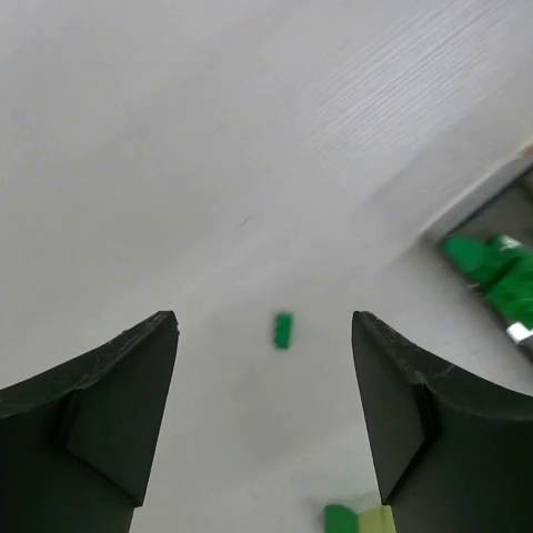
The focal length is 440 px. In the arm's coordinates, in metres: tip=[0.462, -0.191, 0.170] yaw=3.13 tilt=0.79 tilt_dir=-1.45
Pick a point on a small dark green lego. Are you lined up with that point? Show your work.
Small dark green lego: at (283, 319)
Spot straight below the gripper: (299, 273)
Gap right in the image: about -0.011 m
Gap up in the image: about -0.032 m
Image right, in the arm's axes = (cos(yaw), sin(yaw)) = (cos(3.13), sin(3.13)) = (-1.000, 0.012)
Image up, in the arm's axes = (-sin(yaw), cos(yaw)) = (-0.012, -1.000)
Move = gap right * image right + gap up * image up = -0.011 * (-1.000, 0.012) + (-0.032) * (-0.012, -1.000) = (0.011, 0.032) m
New position = tip + move = (0.462, -0.191) + (0.011, 0.032) = (0.473, -0.159) m
Distance to move = sqrt(0.011^2 + 0.032^2) = 0.034 m
Lined up (within 0.02 m)? 0.034 >= 0.02, so no
